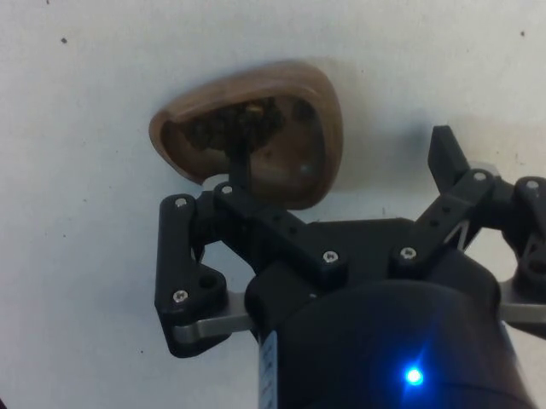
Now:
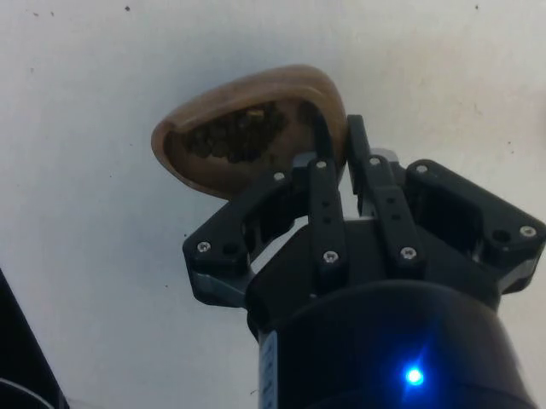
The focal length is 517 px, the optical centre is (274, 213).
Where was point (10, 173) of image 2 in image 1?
out of view
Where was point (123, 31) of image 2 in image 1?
[48, 72]
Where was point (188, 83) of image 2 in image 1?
[136, 131]
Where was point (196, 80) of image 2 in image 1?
[146, 128]
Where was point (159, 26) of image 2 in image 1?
[93, 65]
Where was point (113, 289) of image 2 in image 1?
[73, 355]
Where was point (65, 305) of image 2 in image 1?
[21, 370]
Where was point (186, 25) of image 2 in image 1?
[126, 62]
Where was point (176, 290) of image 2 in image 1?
[145, 357]
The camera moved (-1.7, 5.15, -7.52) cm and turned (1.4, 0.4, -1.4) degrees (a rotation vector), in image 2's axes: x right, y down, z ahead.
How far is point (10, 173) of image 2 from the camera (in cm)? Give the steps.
Match in image 1: out of view, so can't triangulate
Depth by eye ~ 43.8 cm
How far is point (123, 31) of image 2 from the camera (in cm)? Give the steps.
Match in image 1: (48, 72)
Lens distortion: small
Corrected for the turn = (48, 72) rotated by (-1.4, -0.4, 1.4) degrees = (49, 80)
Shift in x = 49 - 123 = -74 px
Pixels from centre = 49 - 274 = -225 px
Depth = (focal length * move right - pixels from centre * move ahead) / shift = (517 * (-1.7) - (-225) * (-7.52)) / (-74) = (-878.9 - 1692) / (-74) = -2570.9 / (-74) = 34.7 cm
